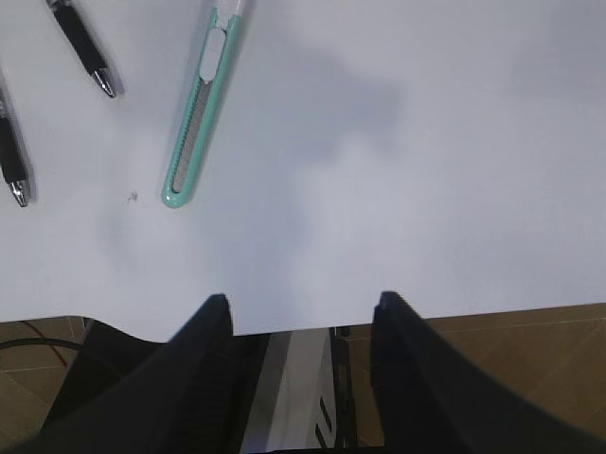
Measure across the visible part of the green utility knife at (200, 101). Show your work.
Real size ≈ 1.8 cm
Endpoints: (188, 98), (218, 107)
Size in pixels = √((218 − 188)² + (107 − 98)²) = 31 px
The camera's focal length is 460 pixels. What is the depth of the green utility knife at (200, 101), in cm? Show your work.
Distance = focal length × real size / size in pixels = 460 × 1.8 / 31 = 26.7 cm
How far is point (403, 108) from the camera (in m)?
0.27
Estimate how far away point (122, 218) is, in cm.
29.2
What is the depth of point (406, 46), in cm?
26.1
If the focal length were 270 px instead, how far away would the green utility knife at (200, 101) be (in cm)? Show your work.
Distance = focal length × real size / size in pixels = 270 × 1.8 / 31 = 15.7 cm
